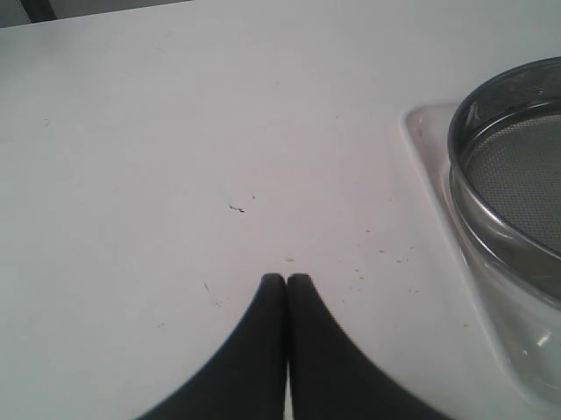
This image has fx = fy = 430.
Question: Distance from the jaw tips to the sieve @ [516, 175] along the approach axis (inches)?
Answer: Estimated 7.4 inches.

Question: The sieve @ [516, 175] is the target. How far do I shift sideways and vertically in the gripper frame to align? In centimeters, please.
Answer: You'd move 16.5 centimeters to the right and 2.5 centimeters down.

